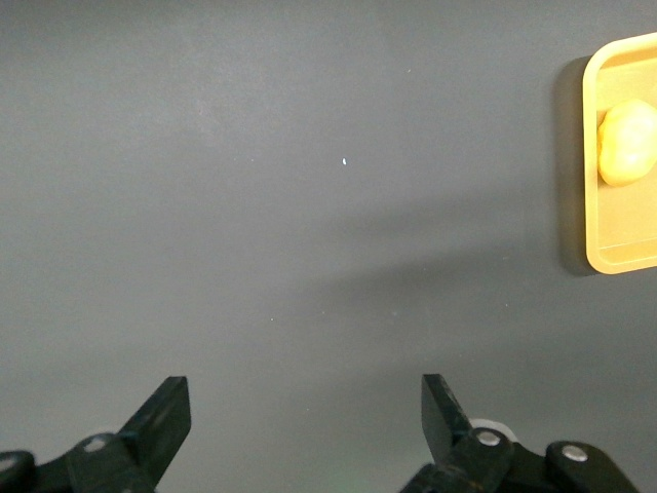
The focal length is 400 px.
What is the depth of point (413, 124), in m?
0.46
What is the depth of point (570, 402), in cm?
56.9
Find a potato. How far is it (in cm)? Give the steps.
Pixel: (626, 142)
Edge pixels: (627, 102), (627, 184)
Size in the image = 184 - 102 = 82 px
Actual size ≈ 8.9 cm
Distance from the camera = focal length × actual size / size in the image = 400 × 8.9 / 82 = 43.4 cm
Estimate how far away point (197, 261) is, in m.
0.50
